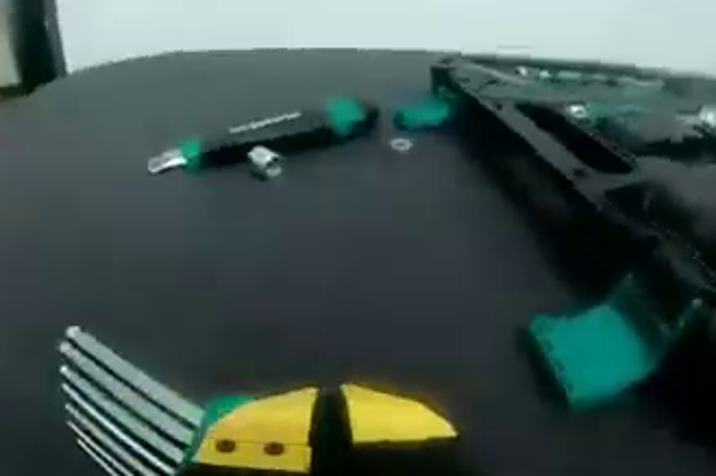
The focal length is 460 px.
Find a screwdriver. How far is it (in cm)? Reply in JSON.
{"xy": [344, 120], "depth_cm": 30.1}
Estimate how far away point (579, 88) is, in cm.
32.4
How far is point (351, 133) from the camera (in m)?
0.309
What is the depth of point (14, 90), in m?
0.548
